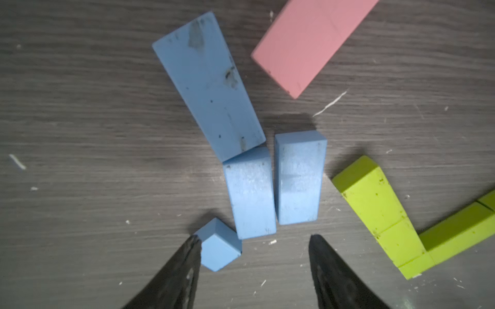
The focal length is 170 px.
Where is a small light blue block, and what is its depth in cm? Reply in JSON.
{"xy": [248, 169], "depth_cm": 9.7}
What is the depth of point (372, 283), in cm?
19.5
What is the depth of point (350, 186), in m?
0.113
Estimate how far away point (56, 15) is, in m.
0.074
